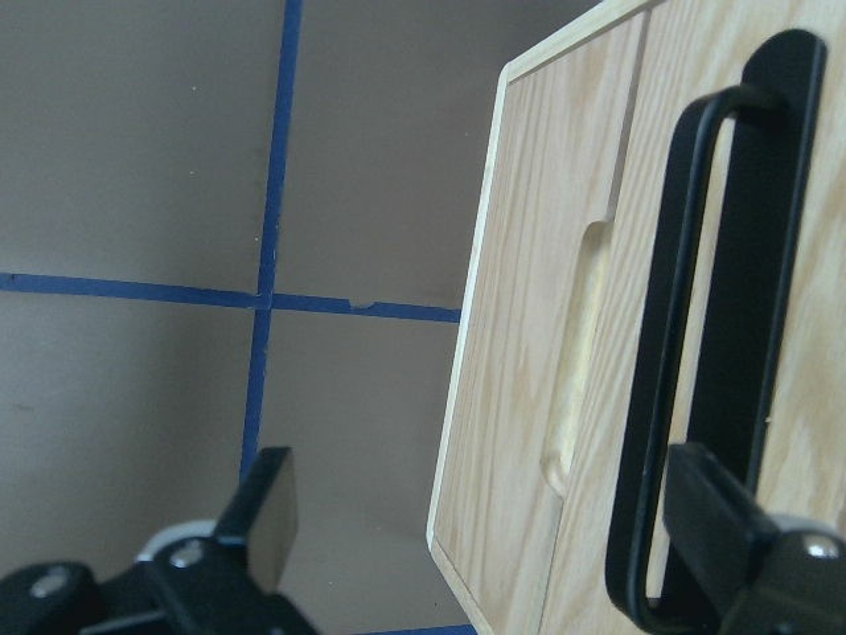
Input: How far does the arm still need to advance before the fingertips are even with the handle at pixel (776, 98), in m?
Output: 0.045 m in the pointing direction.
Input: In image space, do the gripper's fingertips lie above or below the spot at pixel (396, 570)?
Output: In the image, the gripper's fingertips are above the spot at pixel (396, 570).
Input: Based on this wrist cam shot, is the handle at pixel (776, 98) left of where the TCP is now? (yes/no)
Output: no
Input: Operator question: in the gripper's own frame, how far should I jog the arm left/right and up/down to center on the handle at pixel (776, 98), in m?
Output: It's 0.088 m to the right and 0.096 m up.
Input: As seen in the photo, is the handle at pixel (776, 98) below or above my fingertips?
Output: The handle at pixel (776, 98) appears above the fingertips in the photo.
